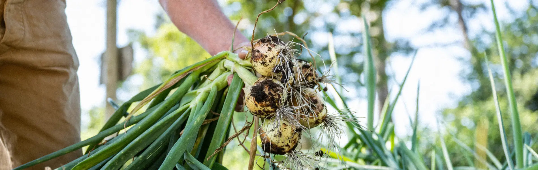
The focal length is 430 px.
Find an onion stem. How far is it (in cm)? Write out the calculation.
Pixel: (241, 72)
Edge pixels: (224, 60), (255, 81)
Size in pixels = √((255 − 224)² + (81 − 60)²) = 37 px
Physical size ≈ 6.8 cm
Depth = focal length × physical size / size in pixels = 430 × 6.8 / 37 = 79.0 cm
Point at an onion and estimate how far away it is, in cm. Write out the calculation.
Pixel: (278, 136)
Edge pixels: (259, 135), (300, 138)
Size in pixels = √((300 − 259)² + (138 − 135)²) = 41 px
Physical size ≈ 6.8 cm
Depth = focal length × physical size / size in pixels = 430 × 6.8 / 41 = 71.3 cm
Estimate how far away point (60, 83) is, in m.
0.862
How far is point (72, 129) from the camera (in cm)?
90.1
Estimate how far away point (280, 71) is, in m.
0.731
